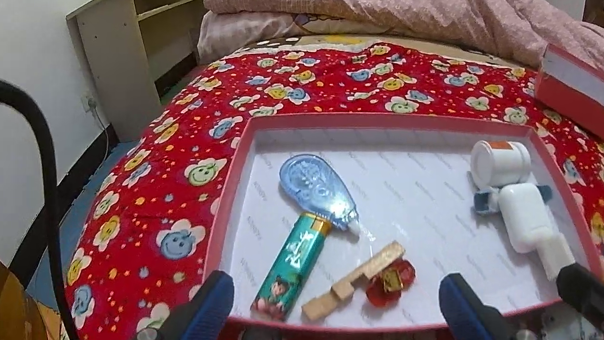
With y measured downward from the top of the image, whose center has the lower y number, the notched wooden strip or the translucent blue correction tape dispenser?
the translucent blue correction tape dispenser
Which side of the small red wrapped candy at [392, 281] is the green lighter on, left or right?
left
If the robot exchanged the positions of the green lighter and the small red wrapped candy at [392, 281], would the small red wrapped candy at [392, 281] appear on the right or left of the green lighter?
left
